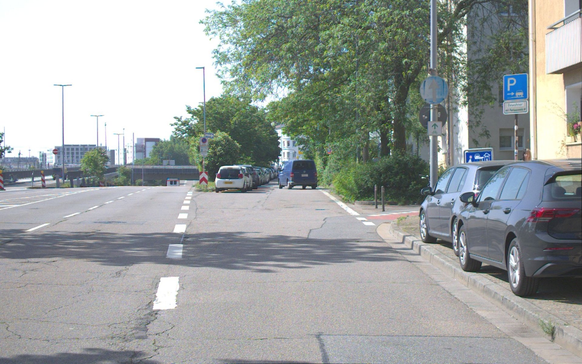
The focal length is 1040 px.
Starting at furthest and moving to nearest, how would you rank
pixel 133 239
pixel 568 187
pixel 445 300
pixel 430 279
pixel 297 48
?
1. pixel 297 48
2. pixel 133 239
3. pixel 430 279
4. pixel 445 300
5. pixel 568 187

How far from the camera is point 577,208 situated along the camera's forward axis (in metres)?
10.5

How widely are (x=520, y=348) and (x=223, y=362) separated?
261cm

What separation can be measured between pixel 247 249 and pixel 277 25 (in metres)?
23.4

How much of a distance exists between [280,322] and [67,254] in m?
7.70

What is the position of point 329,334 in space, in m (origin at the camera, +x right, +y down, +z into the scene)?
(0.37, 1.41, 9.43)

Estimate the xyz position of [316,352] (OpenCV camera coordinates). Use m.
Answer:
(0.23, 1.41, 8.52)

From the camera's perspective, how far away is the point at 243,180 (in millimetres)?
57143

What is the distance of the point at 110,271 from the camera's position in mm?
14459

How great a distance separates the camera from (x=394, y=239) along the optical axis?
20380 millimetres

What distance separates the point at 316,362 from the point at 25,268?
7881mm

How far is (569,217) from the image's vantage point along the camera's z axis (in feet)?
34.4

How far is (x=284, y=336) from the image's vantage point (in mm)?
9196

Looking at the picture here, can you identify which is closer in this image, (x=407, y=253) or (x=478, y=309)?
(x=478, y=309)

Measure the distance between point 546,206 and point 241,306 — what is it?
3370 mm

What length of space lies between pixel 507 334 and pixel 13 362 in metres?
4.53

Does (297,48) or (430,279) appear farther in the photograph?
(297,48)

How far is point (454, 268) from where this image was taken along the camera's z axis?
15.1 metres

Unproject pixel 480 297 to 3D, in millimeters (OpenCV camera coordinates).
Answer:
(2257, 1392, 12238)

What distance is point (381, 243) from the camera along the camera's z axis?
1952cm

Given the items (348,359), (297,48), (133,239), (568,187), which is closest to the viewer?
(348,359)

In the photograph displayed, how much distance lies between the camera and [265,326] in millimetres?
9807

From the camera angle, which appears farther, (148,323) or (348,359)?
(148,323)
